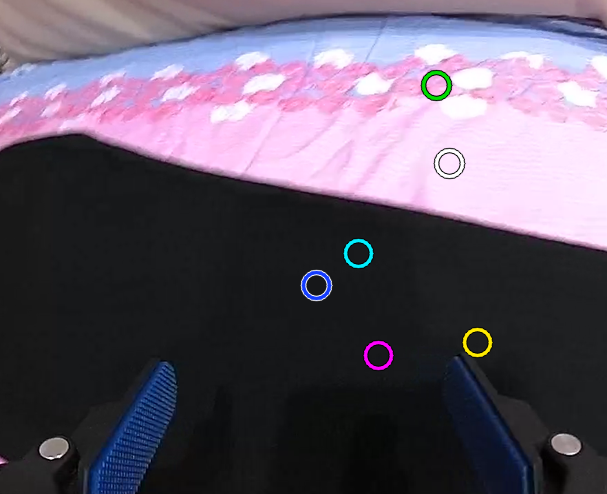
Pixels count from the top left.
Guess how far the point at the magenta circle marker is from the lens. Around 16.1 cm
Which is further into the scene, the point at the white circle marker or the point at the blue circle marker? The point at the white circle marker
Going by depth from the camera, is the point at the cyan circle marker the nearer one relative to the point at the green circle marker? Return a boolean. True
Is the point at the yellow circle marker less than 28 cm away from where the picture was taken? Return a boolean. True
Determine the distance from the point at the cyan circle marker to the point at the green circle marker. Around 20.7 cm
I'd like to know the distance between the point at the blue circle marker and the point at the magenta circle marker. Around 4.4 cm
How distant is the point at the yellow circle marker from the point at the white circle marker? Around 13.3 cm
